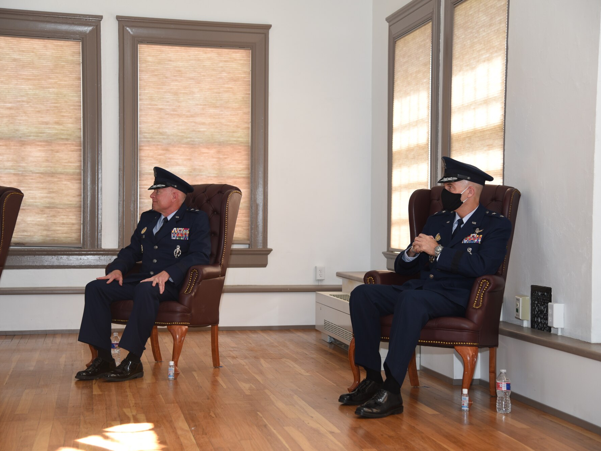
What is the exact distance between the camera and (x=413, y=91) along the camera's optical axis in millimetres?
5146

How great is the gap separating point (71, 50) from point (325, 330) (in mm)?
3163

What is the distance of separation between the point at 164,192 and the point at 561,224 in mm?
2335

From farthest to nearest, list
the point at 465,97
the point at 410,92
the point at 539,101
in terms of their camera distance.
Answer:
the point at 410,92 > the point at 465,97 > the point at 539,101

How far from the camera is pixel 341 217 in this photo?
6.07m

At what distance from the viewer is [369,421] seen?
9.87 ft

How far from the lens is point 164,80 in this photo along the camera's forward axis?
5742 millimetres

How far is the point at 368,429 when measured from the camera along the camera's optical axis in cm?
287

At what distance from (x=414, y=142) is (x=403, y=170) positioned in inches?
12.1

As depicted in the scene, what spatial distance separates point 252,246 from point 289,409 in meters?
2.82

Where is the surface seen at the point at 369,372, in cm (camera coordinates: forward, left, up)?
(330, -34, -73)

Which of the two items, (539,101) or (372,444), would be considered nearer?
(372,444)

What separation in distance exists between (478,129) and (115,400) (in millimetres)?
2651

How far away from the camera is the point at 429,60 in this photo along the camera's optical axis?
486 cm

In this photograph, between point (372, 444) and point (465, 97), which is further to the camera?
point (465, 97)

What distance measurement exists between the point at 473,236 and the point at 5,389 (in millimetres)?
2589

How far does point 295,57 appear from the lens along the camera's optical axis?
5.98 meters

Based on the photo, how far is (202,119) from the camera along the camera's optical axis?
229 inches

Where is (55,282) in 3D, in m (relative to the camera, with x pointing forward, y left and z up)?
(5.55, 2.05, -0.48)

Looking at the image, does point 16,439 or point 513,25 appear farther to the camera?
point 513,25

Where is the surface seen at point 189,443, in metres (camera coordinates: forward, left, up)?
(2.65, 0.45, -0.87)

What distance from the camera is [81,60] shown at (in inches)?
220

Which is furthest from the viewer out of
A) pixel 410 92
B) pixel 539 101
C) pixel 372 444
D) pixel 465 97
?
pixel 410 92
